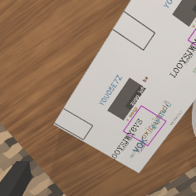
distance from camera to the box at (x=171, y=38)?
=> 297 mm
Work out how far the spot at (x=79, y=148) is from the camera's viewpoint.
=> 415 mm
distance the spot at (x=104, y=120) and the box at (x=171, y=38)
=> 113 mm
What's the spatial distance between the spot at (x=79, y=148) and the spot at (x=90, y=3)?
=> 189 mm
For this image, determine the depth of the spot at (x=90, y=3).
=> 357 mm
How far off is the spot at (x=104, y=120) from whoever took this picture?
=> 330 mm
